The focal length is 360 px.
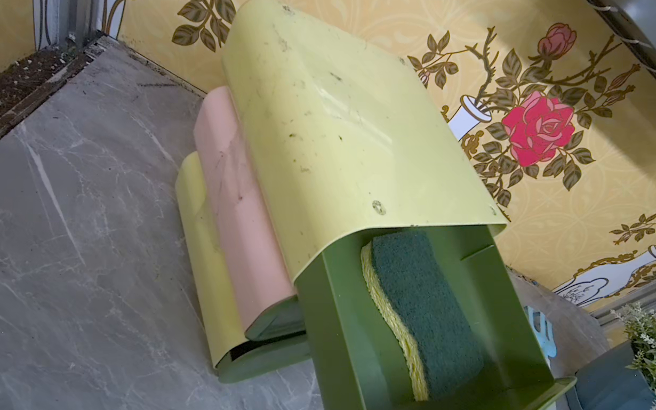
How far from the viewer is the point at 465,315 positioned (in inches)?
11.48

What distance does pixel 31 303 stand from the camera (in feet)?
0.928

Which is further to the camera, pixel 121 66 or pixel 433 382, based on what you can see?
pixel 121 66

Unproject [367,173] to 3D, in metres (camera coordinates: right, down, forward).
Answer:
(0.024, -0.017, 0.212)

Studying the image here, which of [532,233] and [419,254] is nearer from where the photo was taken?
[419,254]

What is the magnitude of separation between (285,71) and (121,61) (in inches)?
14.81

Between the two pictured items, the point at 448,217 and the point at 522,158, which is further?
the point at 522,158

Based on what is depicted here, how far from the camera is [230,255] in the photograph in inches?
11.05

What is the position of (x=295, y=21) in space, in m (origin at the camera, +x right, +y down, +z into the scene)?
(-0.023, -0.125, 0.275)

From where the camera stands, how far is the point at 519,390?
0.270 m

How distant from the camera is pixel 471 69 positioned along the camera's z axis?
1.732ft

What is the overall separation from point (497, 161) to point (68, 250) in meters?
0.613

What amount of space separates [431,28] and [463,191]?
31.3cm

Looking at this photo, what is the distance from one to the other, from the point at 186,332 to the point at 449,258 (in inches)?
9.91

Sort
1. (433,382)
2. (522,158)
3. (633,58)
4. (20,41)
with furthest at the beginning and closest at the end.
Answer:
(522,158) → (633,58) → (20,41) → (433,382)

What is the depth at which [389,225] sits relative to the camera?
19.5 cm

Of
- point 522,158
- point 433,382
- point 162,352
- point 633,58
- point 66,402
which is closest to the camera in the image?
point 433,382

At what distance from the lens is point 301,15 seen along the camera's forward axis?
0.286 metres

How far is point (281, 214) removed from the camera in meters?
0.224

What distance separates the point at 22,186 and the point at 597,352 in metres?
0.998

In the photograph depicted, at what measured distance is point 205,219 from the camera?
0.333 metres

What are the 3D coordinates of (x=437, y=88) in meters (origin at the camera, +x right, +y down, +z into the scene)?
(0.166, -0.163, 0.549)

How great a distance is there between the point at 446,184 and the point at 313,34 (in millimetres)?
145
